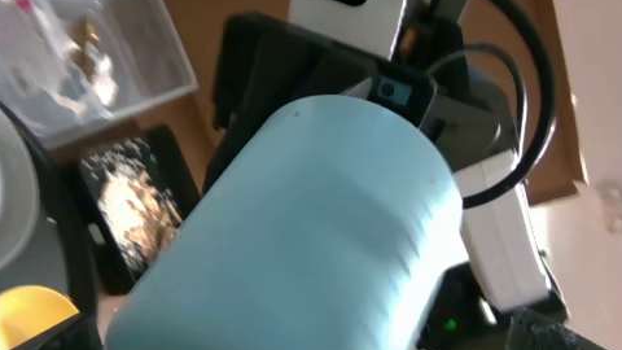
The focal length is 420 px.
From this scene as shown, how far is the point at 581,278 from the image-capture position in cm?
242.5

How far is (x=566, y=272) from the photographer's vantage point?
2.426 metres

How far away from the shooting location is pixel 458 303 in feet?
1.371

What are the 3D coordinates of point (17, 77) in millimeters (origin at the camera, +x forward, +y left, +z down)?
(409, 288, -96)

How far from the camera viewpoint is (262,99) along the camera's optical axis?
0.154m

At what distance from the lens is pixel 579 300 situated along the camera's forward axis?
246.0 centimetres

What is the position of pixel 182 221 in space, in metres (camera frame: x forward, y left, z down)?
(0.701, 0.216, 0.077)

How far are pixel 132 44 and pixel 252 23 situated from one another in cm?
60.1

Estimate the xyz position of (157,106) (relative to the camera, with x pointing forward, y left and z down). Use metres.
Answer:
(0.748, 0.273, -0.121)

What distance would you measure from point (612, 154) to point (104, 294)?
253.1 centimetres

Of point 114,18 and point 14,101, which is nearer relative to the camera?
point 14,101

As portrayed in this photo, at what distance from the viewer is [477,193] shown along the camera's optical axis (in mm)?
299

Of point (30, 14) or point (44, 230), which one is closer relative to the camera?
point (30, 14)

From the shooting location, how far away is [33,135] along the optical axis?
0.421m

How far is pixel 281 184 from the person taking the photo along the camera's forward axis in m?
0.099

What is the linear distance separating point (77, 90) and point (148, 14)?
1.019 ft

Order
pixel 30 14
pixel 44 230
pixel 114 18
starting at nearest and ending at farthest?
pixel 30 14, pixel 44 230, pixel 114 18

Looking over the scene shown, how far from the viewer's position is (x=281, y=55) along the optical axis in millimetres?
164

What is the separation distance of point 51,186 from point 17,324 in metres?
0.148

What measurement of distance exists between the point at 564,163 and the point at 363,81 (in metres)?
0.920

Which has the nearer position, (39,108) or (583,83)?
(39,108)

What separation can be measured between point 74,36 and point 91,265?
301 mm

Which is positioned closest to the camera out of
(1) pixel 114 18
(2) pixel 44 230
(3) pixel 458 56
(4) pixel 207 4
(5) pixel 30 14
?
(3) pixel 458 56
